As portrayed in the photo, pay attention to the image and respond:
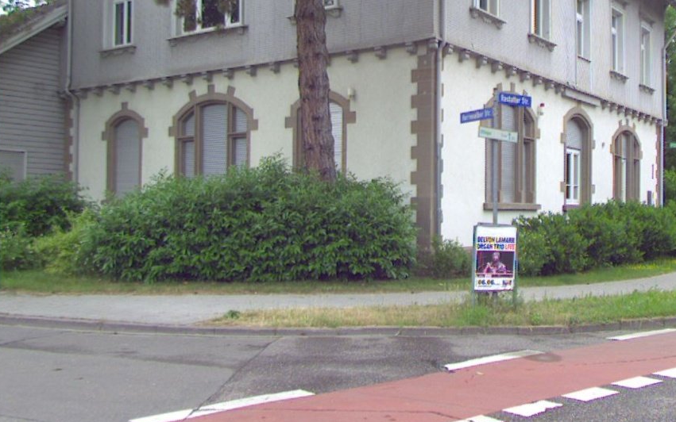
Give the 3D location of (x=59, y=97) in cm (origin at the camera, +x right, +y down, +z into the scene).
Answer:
(-838, -331, 2424)

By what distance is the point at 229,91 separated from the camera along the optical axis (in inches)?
781

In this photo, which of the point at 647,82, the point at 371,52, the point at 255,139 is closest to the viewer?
the point at 371,52

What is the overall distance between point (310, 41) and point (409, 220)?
3.67m

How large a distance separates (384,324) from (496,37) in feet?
33.6

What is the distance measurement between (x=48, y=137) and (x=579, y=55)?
15785mm

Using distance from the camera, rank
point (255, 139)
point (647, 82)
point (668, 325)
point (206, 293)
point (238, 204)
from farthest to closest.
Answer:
point (647, 82) > point (255, 139) > point (238, 204) > point (206, 293) > point (668, 325)

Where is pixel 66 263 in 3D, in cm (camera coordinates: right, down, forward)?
(-500, 93, 1484)

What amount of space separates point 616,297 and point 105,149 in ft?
52.1

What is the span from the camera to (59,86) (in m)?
24.1

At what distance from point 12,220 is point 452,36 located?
403 inches

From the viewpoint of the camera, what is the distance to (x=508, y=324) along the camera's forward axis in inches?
398

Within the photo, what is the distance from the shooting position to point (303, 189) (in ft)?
44.4

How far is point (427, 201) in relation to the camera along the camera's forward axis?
16243mm

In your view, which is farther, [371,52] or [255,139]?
[255,139]

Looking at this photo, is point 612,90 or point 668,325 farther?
point 612,90

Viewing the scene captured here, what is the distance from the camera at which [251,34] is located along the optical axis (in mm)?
19182

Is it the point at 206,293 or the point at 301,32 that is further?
the point at 301,32

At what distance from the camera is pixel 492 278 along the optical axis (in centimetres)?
1076

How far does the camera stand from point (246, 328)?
9963 mm

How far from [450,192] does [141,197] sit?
6.32 m

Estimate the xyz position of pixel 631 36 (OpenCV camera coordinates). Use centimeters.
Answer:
(983, -562, 2582)

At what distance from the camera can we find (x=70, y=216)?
15562mm
